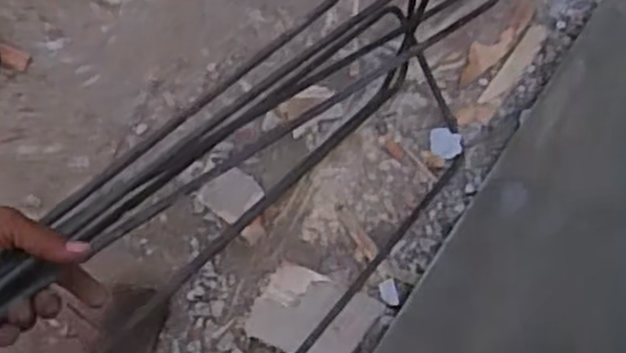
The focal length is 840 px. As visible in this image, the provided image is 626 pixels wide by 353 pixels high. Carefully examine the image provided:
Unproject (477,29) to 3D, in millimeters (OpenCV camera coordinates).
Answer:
(196, -176, 1025)

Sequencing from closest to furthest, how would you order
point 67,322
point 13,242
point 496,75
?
point 13,242, point 67,322, point 496,75

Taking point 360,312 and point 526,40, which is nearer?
point 360,312

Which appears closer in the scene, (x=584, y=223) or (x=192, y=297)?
(x=192, y=297)

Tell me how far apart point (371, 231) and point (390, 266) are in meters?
0.04

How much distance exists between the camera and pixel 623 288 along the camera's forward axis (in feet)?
3.40

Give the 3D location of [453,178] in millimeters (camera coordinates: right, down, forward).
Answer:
(159, 3, 966)

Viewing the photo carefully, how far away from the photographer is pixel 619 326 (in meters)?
1.04

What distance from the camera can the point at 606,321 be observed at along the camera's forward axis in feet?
3.43

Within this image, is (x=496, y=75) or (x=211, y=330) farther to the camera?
(x=496, y=75)

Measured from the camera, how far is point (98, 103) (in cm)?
96.6

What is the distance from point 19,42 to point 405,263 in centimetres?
51.5

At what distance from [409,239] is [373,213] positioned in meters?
0.05

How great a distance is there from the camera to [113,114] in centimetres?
95.9

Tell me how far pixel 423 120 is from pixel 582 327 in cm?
33.0

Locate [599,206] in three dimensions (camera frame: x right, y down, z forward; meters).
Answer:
(0.342, 0.036, 1.024)

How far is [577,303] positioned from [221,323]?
45.3 cm

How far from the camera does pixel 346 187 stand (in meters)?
0.96

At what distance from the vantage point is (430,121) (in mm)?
987

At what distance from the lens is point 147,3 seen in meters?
1.01

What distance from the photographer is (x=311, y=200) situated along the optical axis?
3.132 ft

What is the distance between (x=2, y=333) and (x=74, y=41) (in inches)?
21.48

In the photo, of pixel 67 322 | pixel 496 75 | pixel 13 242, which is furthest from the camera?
pixel 496 75
